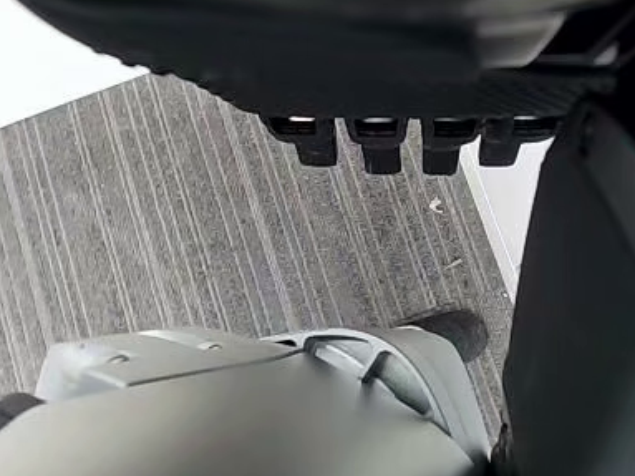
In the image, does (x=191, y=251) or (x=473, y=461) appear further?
(x=191, y=251)

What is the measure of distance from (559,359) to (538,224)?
0.056 ft

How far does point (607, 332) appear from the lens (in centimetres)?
4.7

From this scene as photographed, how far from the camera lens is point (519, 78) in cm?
5.9

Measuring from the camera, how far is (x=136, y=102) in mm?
720

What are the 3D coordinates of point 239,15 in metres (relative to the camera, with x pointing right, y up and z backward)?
(-0.008, 0.023, -0.055)

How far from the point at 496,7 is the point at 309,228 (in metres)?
0.59

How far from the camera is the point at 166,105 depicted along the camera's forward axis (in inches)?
27.85

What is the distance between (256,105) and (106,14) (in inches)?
0.92

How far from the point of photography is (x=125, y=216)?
701 millimetres

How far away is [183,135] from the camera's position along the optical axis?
27.39 inches

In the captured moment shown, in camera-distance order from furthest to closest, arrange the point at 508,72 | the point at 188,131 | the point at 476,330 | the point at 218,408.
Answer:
the point at 188,131, the point at 476,330, the point at 218,408, the point at 508,72

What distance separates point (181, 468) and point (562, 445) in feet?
0.17

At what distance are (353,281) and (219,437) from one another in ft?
1.76

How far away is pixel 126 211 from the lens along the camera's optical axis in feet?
2.30

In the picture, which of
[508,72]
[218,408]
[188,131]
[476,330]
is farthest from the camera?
[188,131]

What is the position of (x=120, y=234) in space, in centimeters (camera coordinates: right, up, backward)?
(-25.0, 0.3, -70.0)

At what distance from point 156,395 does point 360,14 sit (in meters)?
0.07

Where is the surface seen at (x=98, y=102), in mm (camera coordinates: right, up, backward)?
(-288, 182, -734)

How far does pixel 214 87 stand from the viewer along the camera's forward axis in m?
0.07

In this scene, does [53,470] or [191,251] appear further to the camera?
[191,251]

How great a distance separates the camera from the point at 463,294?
57.9 cm

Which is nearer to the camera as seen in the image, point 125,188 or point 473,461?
point 473,461
